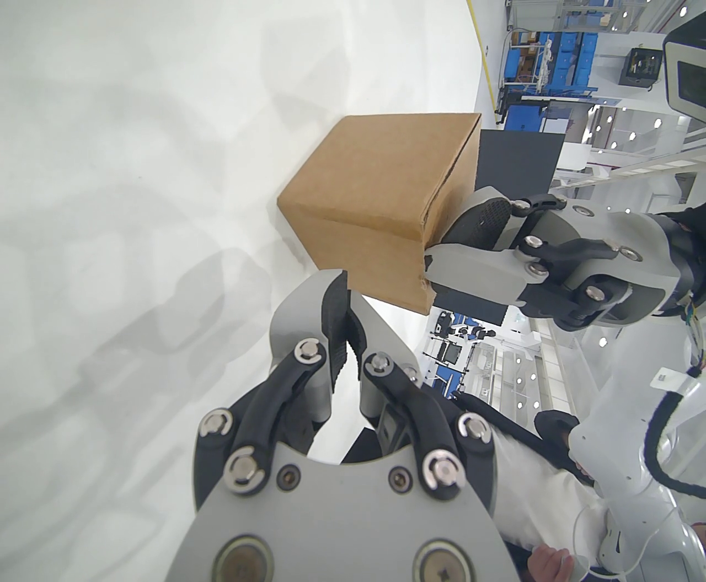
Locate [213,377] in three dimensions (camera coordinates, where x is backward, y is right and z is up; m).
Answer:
(-0.128, -0.065, -0.041)

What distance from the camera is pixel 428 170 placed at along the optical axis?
117mm

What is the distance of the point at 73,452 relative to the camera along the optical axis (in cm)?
8.1

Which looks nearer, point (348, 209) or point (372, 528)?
point (372, 528)

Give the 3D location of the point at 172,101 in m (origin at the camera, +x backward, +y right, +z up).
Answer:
(-0.082, -0.057, 0.064)

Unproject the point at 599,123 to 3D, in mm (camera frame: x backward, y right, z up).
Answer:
(-5445, 5804, 3900)

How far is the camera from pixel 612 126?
5.34 meters

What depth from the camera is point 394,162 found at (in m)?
0.13

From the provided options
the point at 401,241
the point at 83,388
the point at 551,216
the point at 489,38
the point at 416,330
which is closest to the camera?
the point at 83,388

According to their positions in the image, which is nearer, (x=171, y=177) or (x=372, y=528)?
(x=372, y=528)

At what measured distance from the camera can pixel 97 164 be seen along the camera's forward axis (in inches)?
2.77

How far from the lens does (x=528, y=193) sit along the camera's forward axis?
3.059 ft

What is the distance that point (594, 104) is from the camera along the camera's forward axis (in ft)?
17.06

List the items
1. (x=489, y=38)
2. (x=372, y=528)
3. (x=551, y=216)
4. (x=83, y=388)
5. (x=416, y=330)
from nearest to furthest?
(x=372, y=528) → (x=83, y=388) → (x=551, y=216) → (x=416, y=330) → (x=489, y=38)

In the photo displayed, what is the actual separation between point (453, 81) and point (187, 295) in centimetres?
41.8

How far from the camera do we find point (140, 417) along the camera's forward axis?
10.0 centimetres

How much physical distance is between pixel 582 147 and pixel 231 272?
8685 millimetres

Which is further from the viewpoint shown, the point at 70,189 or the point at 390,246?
the point at 390,246

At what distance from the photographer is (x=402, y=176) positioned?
120 mm

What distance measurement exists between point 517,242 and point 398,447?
0.14 m

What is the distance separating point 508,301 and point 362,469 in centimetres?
10.7

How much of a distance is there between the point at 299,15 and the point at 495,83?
6.57m

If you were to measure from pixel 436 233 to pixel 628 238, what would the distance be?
0.10 metres
